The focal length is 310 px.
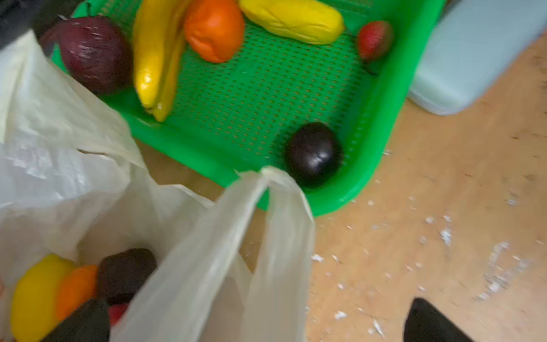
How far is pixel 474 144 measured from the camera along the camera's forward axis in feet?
1.009

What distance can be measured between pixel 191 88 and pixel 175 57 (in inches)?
1.70

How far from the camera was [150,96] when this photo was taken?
0.307m

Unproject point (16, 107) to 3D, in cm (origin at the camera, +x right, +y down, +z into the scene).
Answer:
(-10.0, -2.3, 11.1)

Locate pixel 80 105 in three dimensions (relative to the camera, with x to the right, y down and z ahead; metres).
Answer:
(-0.089, -0.028, 0.134)

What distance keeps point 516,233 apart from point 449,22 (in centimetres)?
18.8

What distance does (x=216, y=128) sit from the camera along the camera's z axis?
36.6 cm

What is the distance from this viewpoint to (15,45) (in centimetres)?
11.1

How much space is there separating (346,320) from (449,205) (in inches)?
5.39

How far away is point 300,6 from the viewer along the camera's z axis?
12.95 inches

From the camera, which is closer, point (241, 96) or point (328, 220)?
point (328, 220)

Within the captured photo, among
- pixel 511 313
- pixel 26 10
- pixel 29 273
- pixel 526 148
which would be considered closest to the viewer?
pixel 26 10

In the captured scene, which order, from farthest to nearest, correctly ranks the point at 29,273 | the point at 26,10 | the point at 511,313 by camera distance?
1. the point at 29,273
2. the point at 511,313
3. the point at 26,10

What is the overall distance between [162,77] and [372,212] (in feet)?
0.828

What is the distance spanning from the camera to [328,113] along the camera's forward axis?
1.118 feet

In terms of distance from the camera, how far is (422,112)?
324 millimetres

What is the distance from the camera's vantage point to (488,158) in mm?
302

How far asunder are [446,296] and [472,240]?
0.051 meters

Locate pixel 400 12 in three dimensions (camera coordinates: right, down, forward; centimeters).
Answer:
(12.4, -14.8, 30.4)

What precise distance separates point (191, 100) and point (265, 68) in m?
0.101

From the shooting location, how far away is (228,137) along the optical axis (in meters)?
0.360

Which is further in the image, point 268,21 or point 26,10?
point 268,21

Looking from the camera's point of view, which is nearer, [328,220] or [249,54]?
[328,220]
